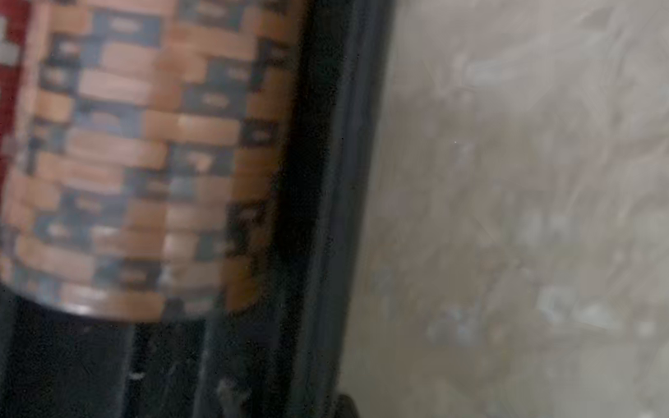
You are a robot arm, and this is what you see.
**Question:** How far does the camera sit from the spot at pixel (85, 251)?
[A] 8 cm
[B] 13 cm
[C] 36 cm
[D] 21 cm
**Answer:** A

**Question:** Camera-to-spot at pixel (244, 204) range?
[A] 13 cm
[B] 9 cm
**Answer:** B

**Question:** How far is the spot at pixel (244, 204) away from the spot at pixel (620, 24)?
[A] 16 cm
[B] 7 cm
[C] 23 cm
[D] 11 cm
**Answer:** B

